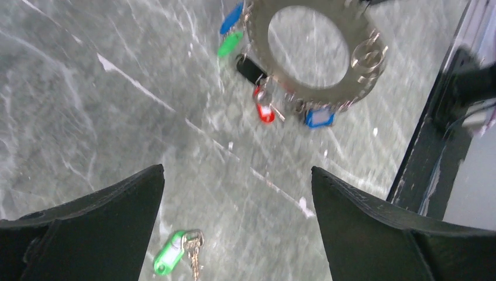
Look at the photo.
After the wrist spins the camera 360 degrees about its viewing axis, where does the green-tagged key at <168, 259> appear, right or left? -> left
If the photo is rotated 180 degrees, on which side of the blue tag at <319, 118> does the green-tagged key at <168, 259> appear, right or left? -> right
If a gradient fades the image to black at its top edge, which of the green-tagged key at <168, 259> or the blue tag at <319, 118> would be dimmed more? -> the blue tag
